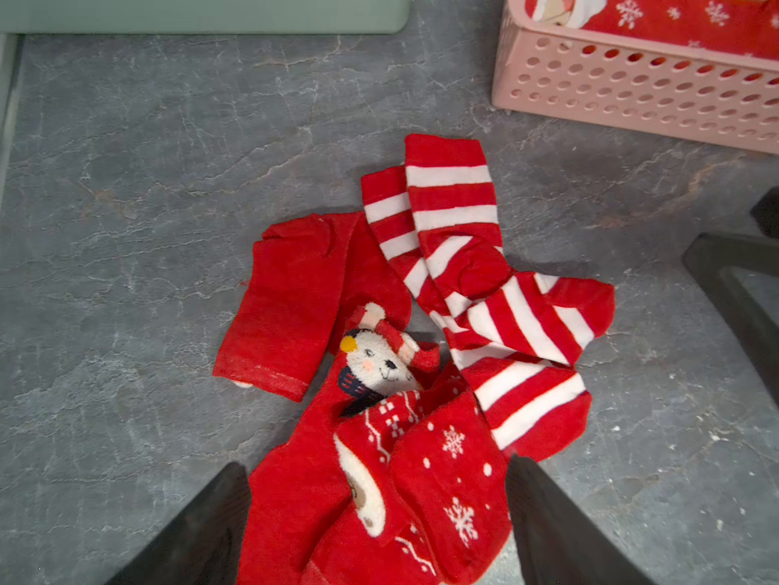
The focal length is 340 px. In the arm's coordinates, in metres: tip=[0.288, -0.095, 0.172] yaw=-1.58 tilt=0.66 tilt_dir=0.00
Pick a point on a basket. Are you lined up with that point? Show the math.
Basket: at (767, 106)
Spot straight below the gripper: (376, 419)
Error right in the image ≈ 0.267 m
Error up in the image ≈ 0.191 m
Image right, in the arm's axes = (cos(yaw), sin(yaw)) = (cos(-1.58), sin(-1.58)) = (-0.009, -1.000)
Image up, in the arm's axes = (-sin(yaw), cos(yaw)) = (1.000, -0.009)
Move = error right × image right + error up × image up = 0.267 × (-0.009, -1.000) + 0.191 × (1.000, -0.009) = (0.189, -0.269) m
Target = tip + move = (0.288, -0.095) + (0.189, -0.269) = (0.477, -0.364) m
Length of the move = √(0.189² + (-0.269)²) = 0.329 m
Lined up (within 0.02 m)? 0.329 ≥ 0.02, so no
